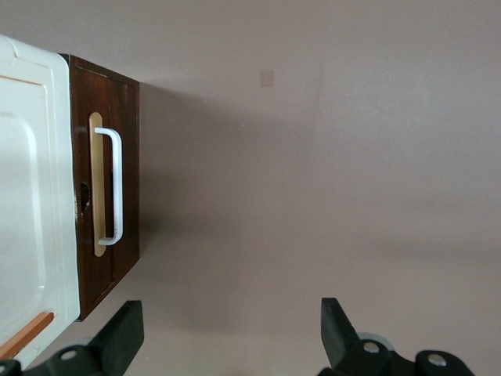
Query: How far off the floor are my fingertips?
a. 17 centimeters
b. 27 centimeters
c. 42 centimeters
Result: c.
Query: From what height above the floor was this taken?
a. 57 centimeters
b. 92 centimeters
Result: a.
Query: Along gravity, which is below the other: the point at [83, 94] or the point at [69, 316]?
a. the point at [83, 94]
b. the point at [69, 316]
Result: a.
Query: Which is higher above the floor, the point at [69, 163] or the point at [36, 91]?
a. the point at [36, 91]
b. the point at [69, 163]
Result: a.
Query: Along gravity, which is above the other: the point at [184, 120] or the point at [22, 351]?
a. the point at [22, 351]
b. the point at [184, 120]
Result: a.
